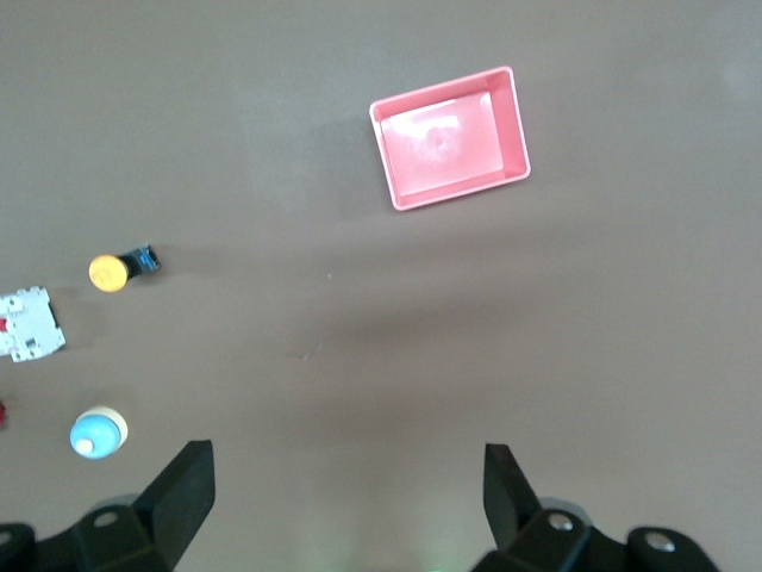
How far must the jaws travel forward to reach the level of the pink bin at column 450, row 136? 0.384 m
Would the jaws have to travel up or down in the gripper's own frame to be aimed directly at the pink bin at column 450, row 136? up
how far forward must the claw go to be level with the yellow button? 0.328 m
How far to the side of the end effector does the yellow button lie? left: 0.275 m
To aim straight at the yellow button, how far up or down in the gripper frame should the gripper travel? up: 0.036 m
